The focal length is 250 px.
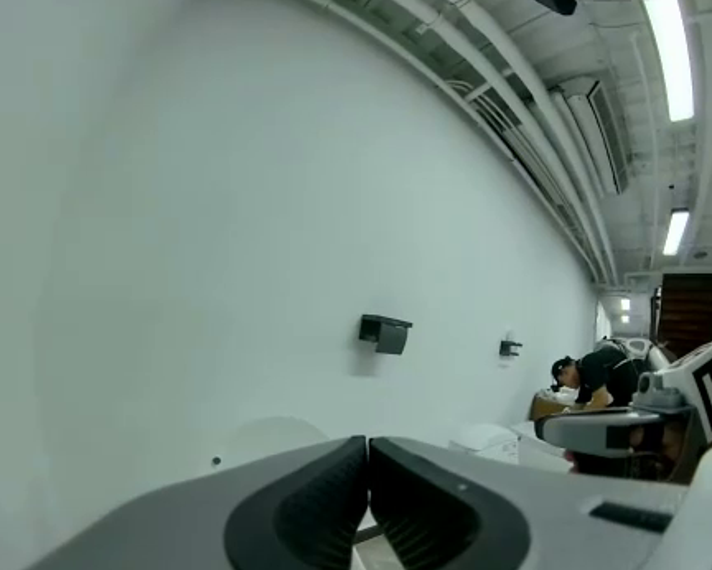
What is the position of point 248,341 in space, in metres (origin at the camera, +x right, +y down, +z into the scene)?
(-0.335, 0.170, 0.724)

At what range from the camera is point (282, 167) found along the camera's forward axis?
822 mm

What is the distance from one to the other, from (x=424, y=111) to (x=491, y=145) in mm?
738

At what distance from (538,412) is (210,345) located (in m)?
2.482

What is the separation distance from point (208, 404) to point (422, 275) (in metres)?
0.985

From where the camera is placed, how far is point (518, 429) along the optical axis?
1.379 metres

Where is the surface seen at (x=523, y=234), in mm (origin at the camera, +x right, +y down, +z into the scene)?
(1335, -439, 1777)

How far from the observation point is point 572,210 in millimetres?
2095

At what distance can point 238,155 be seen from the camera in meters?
0.745

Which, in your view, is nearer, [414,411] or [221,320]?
[221,320]

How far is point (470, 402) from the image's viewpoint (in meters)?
1.279

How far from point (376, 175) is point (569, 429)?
3.508 ft

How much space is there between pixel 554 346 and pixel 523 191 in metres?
1.610

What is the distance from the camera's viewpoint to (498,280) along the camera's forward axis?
150.5cm

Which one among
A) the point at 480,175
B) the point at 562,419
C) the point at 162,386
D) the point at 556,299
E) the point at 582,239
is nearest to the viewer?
the point at 562,419

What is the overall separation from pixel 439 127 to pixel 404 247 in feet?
2.718

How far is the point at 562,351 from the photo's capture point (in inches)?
90.24

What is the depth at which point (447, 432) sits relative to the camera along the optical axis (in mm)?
1163

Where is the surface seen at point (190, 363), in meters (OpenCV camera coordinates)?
(-0.486, 0.215, 0.629)

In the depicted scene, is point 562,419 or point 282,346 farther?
point 282,346

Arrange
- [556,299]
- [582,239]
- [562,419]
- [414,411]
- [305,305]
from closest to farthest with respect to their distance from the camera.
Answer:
[562,419] → [305,305] → [414,411] → [556,299] → [582,239]

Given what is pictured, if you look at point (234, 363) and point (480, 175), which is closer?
point (234, 363)

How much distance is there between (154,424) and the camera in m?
0.545
